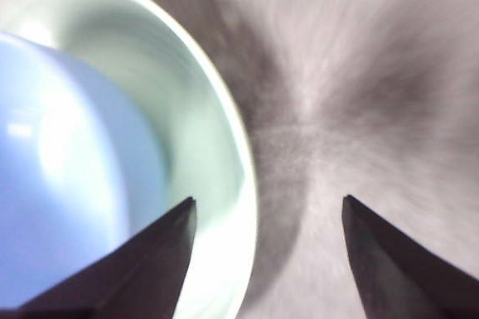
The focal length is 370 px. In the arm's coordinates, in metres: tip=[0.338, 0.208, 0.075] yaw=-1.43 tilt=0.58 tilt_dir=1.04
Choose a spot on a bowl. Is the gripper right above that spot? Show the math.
Bowl: at (53, 187)
Spot straight below the gripper: (309, 188)
Offset right in the picture ~ -0.123 m
Offset up in the picture ~ -0.007 m
Picture right, in the arm's axes = (cos(yaw), sin(yaw)) = (cos(-1.43), sin(-1.43)) = (0.140, -0.990)
Picture up, in the arm's axes = (-sin(yaw), cos(yaw)) = (0.990, 0.140)
Move = offset right * picture right + offset up * picture up = -0.123 * (0.140, -0.990) + (-0.007) * (0.990, 0.140) = (-0.024, 0.121) m
Goal = tip + move = (0.338, 0.208) + (-0.024, 0.121) = (0.314, 0.329) m
Distance to move = sqrt((-0.024)**2 + 0.121**2) = 0.123 m
Lined up (within 0.02 m)? 0.123 >= 0.02, so no
